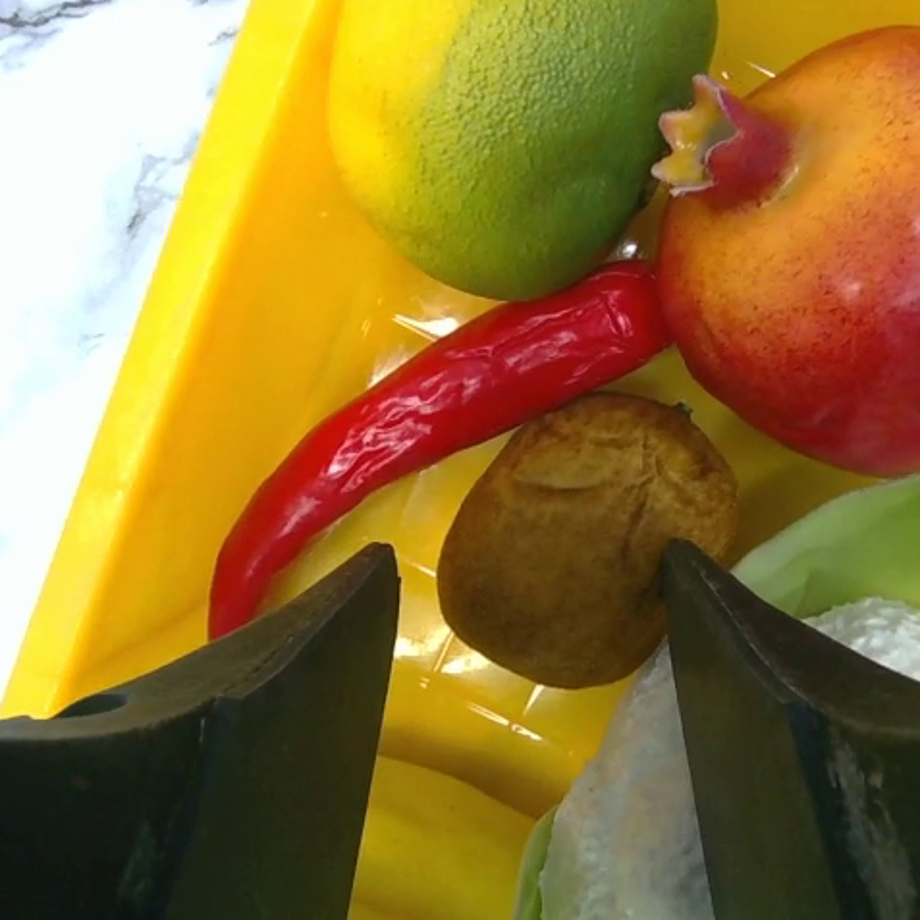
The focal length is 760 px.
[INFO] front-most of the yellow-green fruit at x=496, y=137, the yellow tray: yellow-green fruit
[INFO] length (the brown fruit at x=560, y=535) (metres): 0.066
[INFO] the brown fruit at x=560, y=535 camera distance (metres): 0.147
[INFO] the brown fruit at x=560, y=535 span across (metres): 0.043
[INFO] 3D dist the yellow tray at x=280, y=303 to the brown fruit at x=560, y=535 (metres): 0.071
